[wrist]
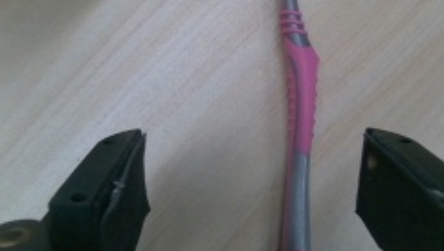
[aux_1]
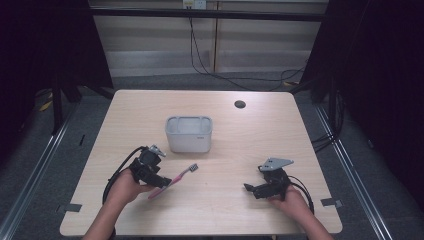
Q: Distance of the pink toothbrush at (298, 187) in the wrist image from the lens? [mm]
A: Around 134 millimeters.
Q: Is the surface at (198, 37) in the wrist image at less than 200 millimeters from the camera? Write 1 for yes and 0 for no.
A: 1
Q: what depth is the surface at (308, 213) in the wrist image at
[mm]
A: Looks like 134 millimeters.
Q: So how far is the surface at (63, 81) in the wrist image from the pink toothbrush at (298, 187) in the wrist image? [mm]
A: I'd say 88 millimeters.
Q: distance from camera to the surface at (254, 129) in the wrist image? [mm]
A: Approximately 142 millimeters.
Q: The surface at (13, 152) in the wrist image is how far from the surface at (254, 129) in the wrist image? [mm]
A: 82 millimeters or so.
